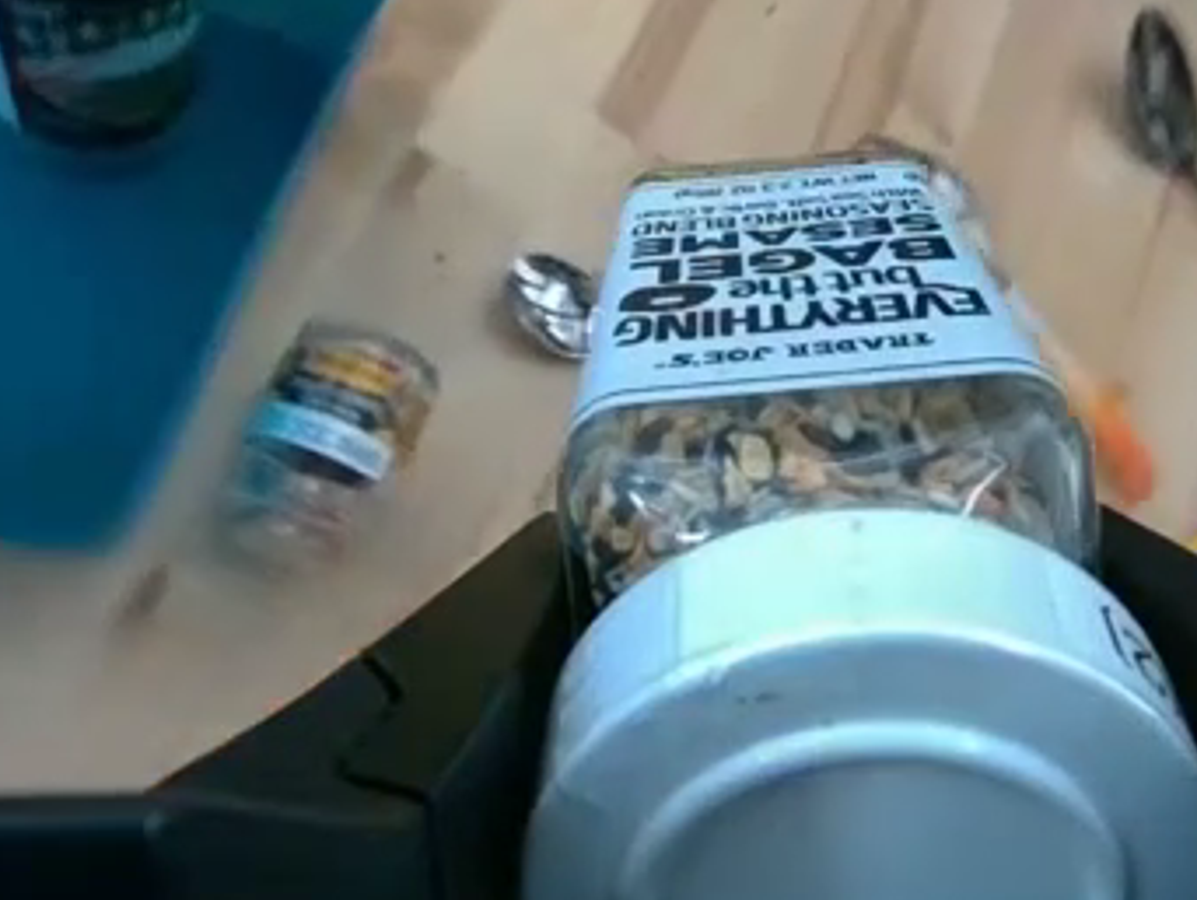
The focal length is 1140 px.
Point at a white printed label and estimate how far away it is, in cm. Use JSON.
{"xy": [799, 278], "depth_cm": 11.2}
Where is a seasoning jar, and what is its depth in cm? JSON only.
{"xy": [880, 786], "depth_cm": 6.6}
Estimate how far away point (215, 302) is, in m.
0.32
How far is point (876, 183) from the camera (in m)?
0.14
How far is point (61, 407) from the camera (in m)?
0.30
